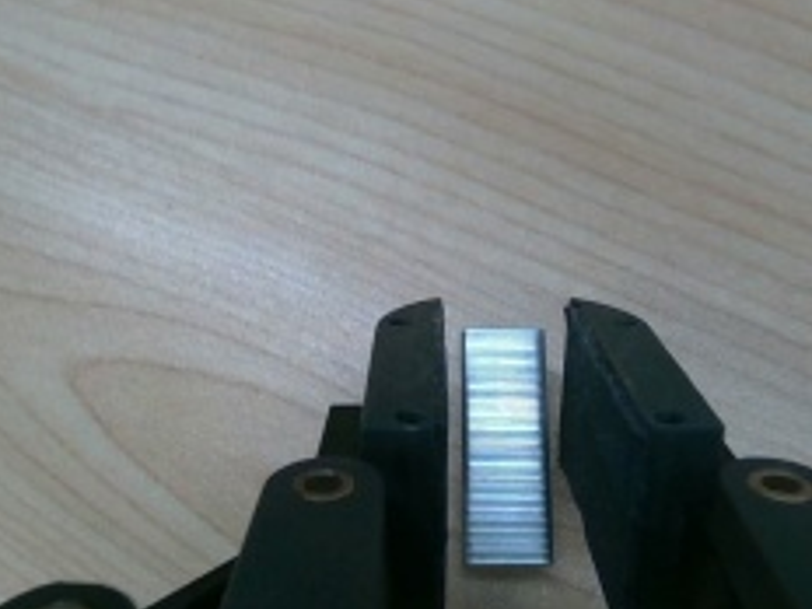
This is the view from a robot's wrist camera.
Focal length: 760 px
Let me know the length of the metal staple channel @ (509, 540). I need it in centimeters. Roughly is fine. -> That's around 3 centimeters.
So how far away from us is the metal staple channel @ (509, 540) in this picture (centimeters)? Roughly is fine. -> Around 10 centimeters.
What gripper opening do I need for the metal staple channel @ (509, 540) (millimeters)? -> My estimate is 10 millimeters.
